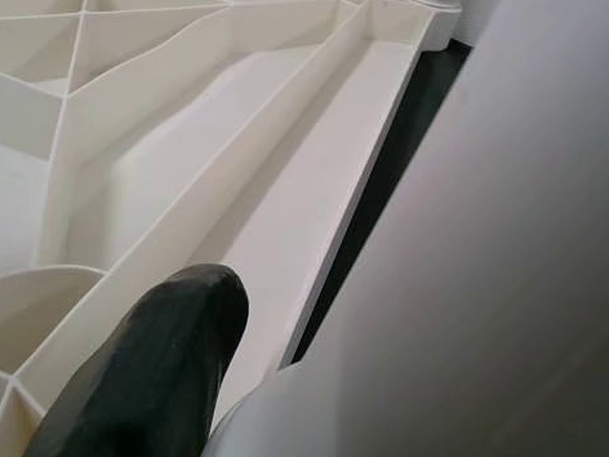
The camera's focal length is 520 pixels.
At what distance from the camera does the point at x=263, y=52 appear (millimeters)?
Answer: 355 mm.
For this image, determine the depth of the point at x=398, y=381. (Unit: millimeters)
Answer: 61 mm.
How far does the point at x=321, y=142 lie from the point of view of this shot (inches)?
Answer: 9.9 in.
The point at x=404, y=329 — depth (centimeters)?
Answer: 6.1 cm.
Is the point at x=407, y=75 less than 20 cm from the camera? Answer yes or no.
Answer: No.
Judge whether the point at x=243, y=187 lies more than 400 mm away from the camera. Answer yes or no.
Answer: No.
